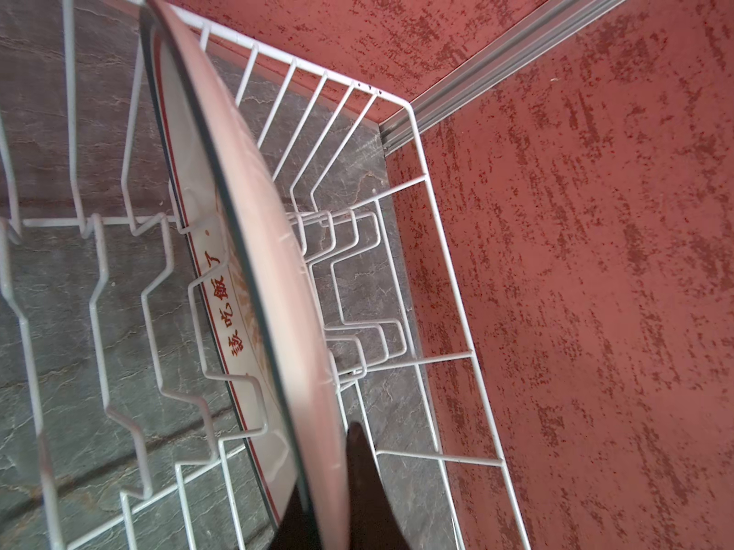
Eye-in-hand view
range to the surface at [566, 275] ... 14.8 inches.
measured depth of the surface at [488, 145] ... 16.7 inches.
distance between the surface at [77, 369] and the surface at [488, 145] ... 18.4 inches.
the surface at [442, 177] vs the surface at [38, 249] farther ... The surface at [442, 177].
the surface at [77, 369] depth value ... 6.1 inches.
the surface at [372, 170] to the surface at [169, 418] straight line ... 13.3 inches.
